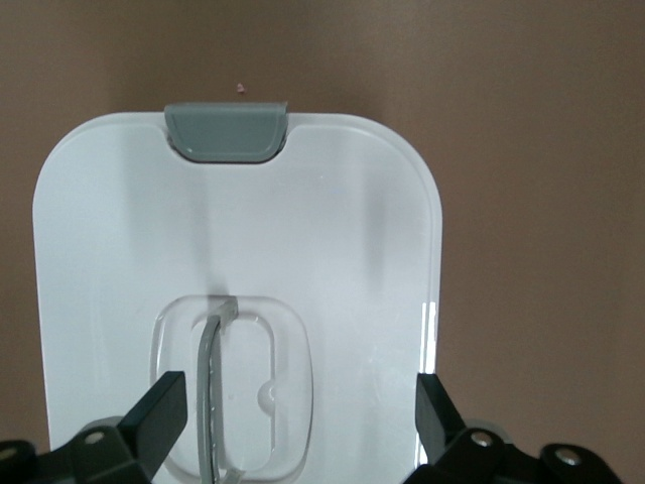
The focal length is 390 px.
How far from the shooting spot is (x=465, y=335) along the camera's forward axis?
37.0 cm

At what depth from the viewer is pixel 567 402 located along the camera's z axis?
1.228 feet

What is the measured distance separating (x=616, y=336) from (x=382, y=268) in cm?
29.4

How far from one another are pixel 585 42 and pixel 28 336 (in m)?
0.585

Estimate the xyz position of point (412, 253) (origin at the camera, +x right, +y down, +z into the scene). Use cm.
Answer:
(4.7, 0.4, 21.3)

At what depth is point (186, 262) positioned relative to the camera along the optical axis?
0.218 m

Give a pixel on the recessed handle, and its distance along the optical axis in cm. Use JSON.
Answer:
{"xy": [211, 383], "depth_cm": 23.0}

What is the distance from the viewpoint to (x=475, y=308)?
1.201ft

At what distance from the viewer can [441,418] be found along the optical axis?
0.381 ft

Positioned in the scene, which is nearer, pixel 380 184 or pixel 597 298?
pixel 380 184

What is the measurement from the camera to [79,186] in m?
0.213

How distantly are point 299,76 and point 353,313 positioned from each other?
0.757ft

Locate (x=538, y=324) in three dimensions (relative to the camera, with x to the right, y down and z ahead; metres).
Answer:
(0.201, 0.073, 0.366)

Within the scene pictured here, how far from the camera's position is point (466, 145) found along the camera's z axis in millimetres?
348

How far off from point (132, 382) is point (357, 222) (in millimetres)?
165

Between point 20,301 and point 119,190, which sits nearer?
point 119,190

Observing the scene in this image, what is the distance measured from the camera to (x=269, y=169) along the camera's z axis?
20.7 cm

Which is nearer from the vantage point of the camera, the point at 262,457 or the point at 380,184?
the point at 380,184
